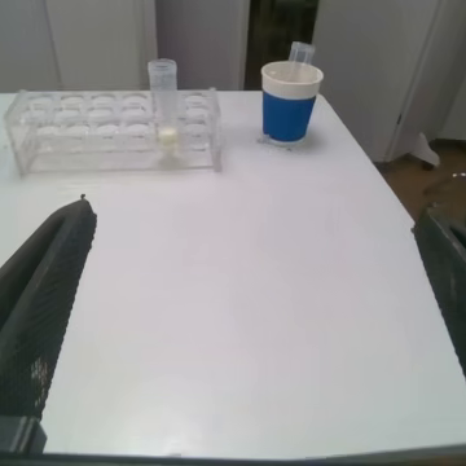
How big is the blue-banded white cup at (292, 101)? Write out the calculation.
Physical size ≈ 10.1 cm
Edge pixels: (292, 62), (292, 141)
Size in the image = 141 - 62 = 79 px
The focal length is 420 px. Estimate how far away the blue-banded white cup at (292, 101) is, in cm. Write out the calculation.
Depth = focal length · physical size / size in the image = 420 · 10.1 / 79 = 53.7 cm
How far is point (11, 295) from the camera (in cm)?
8.7
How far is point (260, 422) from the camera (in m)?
0.283
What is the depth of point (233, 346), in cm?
32.7
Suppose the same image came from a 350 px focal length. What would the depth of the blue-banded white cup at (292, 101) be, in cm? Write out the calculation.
Depth = focal length · physical size / size in the image = 350 · 10.1 / 79 = 44.7 cm
